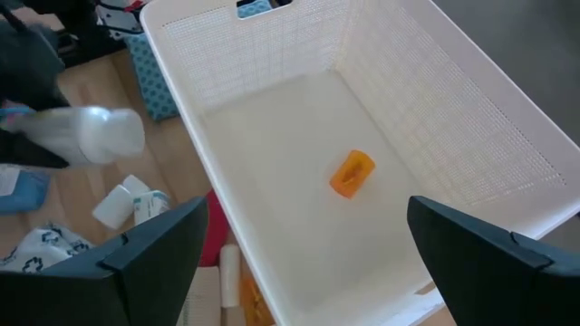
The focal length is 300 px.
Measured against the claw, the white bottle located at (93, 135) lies left.
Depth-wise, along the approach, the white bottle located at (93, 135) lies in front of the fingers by 0.18 meters.
